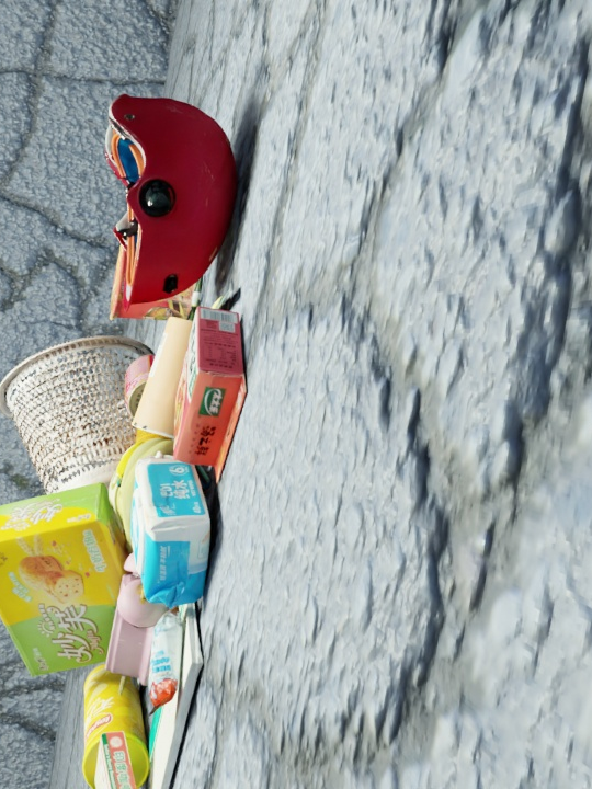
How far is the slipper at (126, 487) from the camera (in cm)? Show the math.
Edge pixels: (172, 440), (128, 546)
Physical size across the line of sight ≈ 12.3 cm
Size in the image = √((172 - 128)² + (546 - 440)²) = 115 px
Focal length ≈ 1010 px
Depth = focal length × physical size / size in the image = 1010 × 12.3 / 115 = 108.0 cm
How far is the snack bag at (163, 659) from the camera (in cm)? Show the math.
Edge pixels: (170, 611), (161, 706)
Physical size across the line of sight ≈ 8.6 cm
Size in the image = √((170 - 161)² + (706 - 611)²) = 95 px
Depth = focal length × physical size / size in the image = 1010 × 8.6 / 95 = 91.4 cm
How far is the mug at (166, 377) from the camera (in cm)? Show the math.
Edge pixels: (172, 317), (152, 434)
Physical size across the line of sight ≈ 12.5 cm
Size in the image = √((172 - 152)² + (434 - 317)²) = 119 px
Depth = focal length × physical size / size in the image = 1010 × 12.5 / 119 = 106.1 cm
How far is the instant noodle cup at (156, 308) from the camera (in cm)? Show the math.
Edge pixels: (112, 285), (199, 285)
Physical size across the line of sight ≈ 12.1 cm
Size in the image = 199 - 112 = 87 px
Depth = focal length × physical size / size in the image = 1010 × 12.1 / 87 = 140.5 cm
